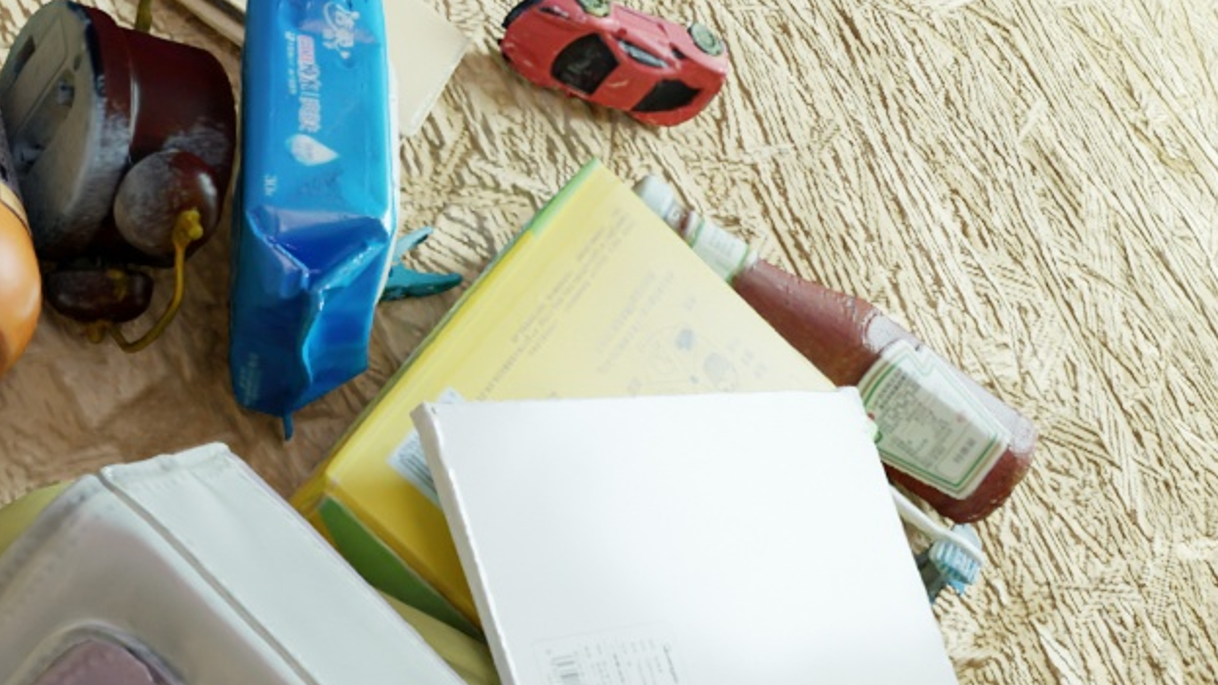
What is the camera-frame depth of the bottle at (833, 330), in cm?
76.4
